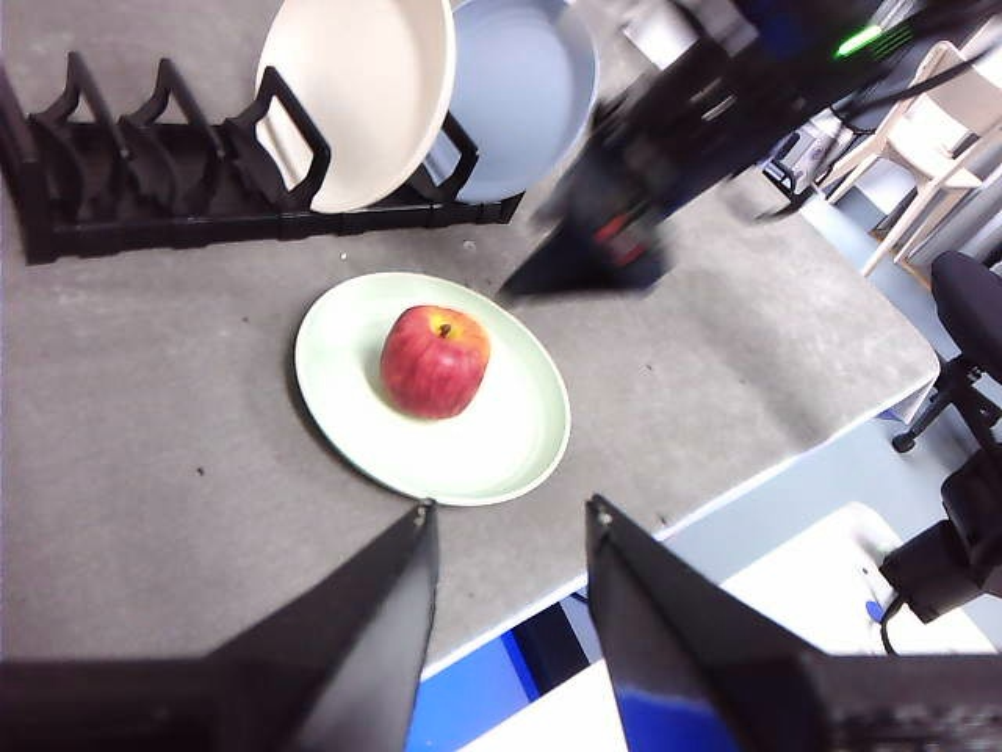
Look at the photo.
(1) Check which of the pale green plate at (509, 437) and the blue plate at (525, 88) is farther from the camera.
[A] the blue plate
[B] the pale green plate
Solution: A
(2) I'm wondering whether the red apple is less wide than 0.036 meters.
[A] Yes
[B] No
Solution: B
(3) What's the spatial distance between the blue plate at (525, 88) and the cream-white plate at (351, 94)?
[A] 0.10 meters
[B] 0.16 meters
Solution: B
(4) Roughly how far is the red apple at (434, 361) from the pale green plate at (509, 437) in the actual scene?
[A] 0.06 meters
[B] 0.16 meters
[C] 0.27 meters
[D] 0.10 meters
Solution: D
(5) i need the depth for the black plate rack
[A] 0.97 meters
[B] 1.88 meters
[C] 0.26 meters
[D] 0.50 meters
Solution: D
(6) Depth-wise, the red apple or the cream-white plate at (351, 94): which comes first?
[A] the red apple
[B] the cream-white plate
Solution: A
